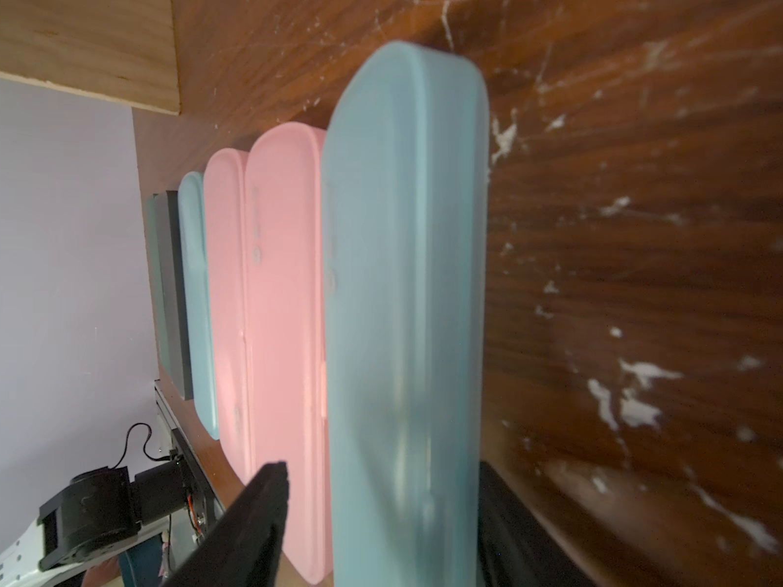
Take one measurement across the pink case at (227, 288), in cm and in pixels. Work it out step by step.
Real size ≈ 21.4 cm
Endpoints: (225, 148), (231, 466)
Size in the image = sqrt((231 - 225)^2 + (466 - 148)^2) = 318 px
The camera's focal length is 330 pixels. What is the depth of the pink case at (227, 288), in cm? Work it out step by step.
Distance from the camera = focal length * real size / size in the image = 330 * 21.4 / 318 = 22.2 cm
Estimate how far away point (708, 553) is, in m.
0.067
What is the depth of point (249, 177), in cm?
17.8
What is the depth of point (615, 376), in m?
0.077
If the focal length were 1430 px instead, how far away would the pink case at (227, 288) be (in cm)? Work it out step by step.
Distance from the camera = focal length * real size / size in the image = 1430 * 21.4 / 318 = 96.2 cm
